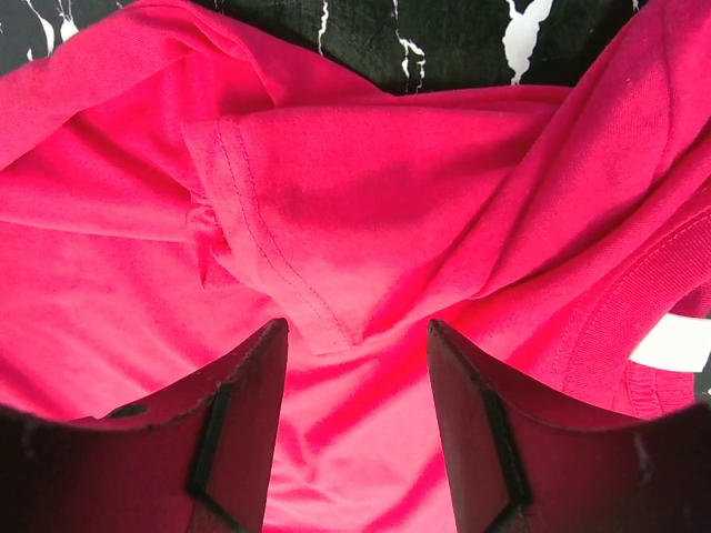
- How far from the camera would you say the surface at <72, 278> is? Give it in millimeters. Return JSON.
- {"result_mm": 238}
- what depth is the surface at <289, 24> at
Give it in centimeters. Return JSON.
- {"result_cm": 15.4}
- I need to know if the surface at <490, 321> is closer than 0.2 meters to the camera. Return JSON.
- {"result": true}
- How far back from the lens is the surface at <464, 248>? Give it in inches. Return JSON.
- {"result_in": 6.1}
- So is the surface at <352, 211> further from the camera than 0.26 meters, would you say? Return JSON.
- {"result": false}
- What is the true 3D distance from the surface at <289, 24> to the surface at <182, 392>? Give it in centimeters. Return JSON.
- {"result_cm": 13.2}
